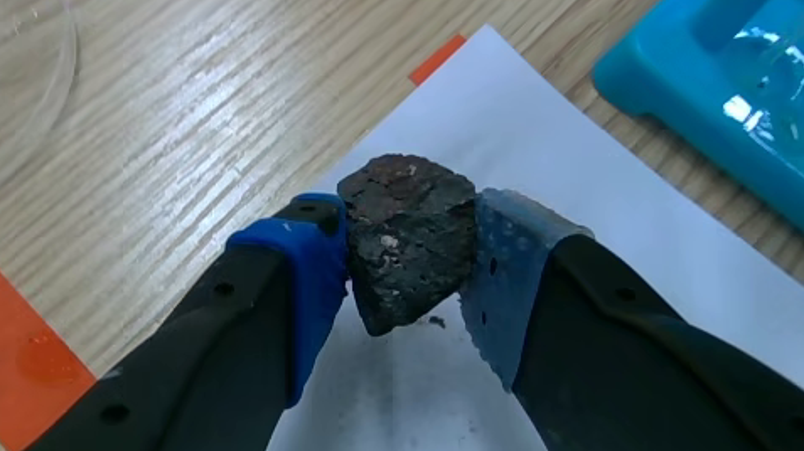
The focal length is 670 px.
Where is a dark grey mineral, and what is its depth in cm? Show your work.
Location: (408, 206)
Endpoints: (402, 155), (423, 313)
Apparent size = √((423 - 402)² + (313 - 155)²) = 159 px
Physical size ≈ 3.0 cm
Depth = focal length × physical size / apparent size = 670 × 3.0 / 159 = 12.6 cm
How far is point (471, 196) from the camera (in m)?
0.12
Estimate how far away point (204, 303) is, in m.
0.09
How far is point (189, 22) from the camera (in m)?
0.16
